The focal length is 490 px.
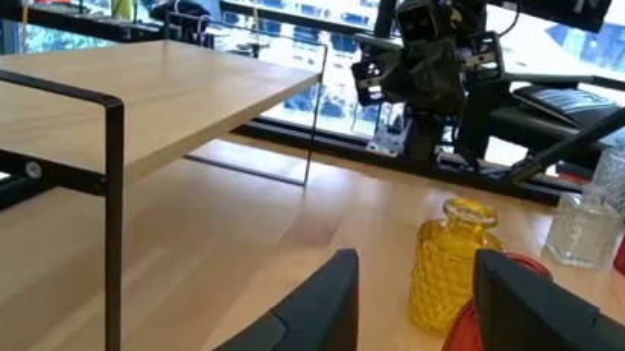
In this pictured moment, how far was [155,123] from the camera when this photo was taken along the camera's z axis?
0.303 m

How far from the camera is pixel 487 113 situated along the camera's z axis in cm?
106.0

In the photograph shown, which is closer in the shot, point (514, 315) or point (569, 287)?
point (514, 315)

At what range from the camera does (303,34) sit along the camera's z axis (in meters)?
2.608

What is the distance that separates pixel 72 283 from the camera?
1.277 ft

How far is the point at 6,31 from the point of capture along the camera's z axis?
2.234m

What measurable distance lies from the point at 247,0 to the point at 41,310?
250.8cm

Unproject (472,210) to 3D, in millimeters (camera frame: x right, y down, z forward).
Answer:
(123, 27, 366)

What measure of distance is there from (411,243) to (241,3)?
239.7cm

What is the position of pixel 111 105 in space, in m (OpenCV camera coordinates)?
(-0.083, -0.029, 0.217)

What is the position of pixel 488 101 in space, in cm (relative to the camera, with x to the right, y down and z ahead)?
(38.9, -16.5, 105.1)

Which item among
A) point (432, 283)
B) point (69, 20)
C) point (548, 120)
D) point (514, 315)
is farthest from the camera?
point (69, 20)

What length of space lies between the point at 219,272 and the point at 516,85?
38.39 inches

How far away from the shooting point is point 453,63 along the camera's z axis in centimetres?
53.4

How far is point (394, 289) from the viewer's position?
436mm

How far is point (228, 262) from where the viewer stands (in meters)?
0.446

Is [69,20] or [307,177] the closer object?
[307,177]

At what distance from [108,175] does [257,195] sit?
14.24 inches

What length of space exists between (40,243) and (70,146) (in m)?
0.228

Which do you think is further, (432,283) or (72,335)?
(432,283)

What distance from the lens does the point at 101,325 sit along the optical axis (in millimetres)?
349

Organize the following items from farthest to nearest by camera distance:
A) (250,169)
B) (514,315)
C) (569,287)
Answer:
(250,169), (569,287), (514,315)
